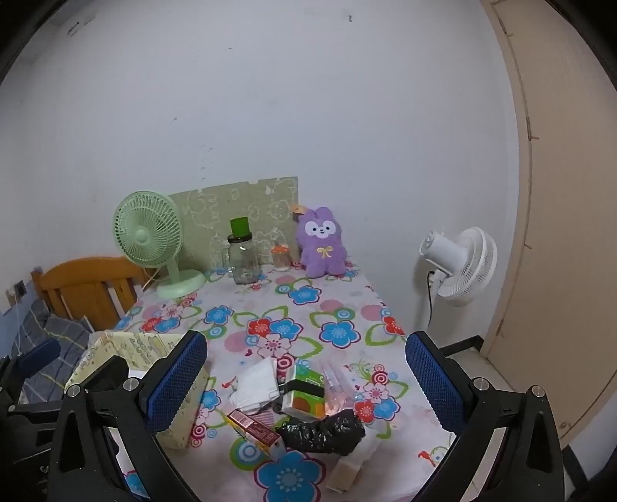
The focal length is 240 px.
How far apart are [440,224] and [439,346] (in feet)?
2.166

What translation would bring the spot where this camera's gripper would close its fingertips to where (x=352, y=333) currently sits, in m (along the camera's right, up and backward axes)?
(0.089, -0.096, -0.315)

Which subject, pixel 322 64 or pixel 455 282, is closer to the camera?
pixel 322 64

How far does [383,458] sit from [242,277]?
554mm

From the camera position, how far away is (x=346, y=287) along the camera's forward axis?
61.6cm

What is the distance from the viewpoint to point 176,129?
57.9 cm

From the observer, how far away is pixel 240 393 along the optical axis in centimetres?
28.2

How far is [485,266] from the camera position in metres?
0.575

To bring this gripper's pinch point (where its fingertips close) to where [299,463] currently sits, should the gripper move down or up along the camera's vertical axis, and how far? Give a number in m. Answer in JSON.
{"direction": "down", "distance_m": 0.203}

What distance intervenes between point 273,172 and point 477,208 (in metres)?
0.817

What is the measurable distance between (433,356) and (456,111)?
0.957 metres

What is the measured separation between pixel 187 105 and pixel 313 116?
1.321 ft

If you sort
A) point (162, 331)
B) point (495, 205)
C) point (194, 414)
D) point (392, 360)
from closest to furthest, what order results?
point (194, 414), point (392, 360), point (162, 331), point (495, 205)

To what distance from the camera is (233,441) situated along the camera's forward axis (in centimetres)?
24.1

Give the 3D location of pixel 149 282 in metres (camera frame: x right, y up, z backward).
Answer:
(-0.567, -0.065, -0.719)

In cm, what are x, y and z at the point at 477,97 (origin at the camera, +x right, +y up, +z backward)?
(68.8, 67.4, -58.6)

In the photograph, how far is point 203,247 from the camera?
74.1 cm

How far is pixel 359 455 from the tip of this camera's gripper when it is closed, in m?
0.219

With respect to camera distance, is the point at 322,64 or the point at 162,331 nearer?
the point at 162,331

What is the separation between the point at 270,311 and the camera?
53.7cm

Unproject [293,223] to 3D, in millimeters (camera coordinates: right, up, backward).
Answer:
(-41, 132, -744)

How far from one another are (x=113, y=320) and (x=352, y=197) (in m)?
1.102

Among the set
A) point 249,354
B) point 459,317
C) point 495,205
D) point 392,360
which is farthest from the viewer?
point 459,317

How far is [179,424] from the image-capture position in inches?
8.17

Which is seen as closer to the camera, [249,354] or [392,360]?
[392,360]

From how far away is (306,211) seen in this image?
0.711 metres

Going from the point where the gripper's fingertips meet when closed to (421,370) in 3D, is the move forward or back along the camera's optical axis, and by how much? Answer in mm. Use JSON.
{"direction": "back", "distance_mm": 40}
